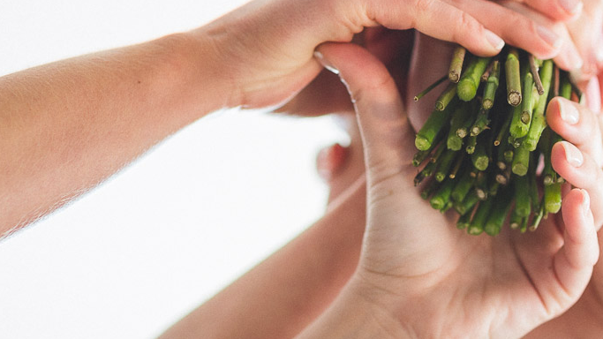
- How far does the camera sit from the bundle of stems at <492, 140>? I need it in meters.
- 0.355 meters
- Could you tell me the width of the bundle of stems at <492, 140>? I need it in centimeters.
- 5.9 centimeters
